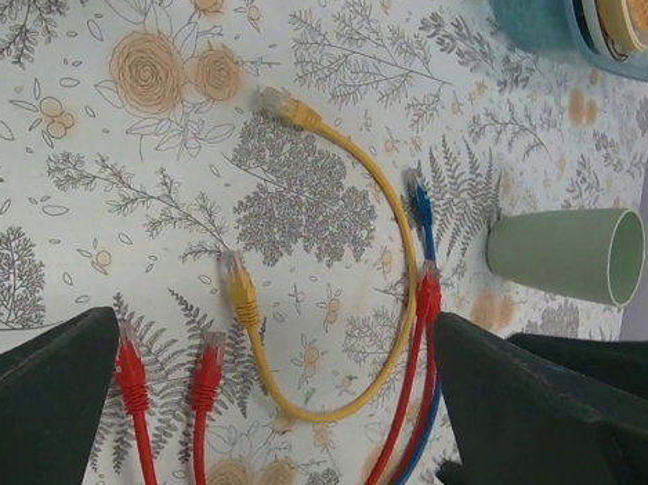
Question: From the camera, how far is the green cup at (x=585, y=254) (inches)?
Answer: 15.9 in

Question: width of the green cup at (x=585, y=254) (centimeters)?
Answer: 6.8 cm

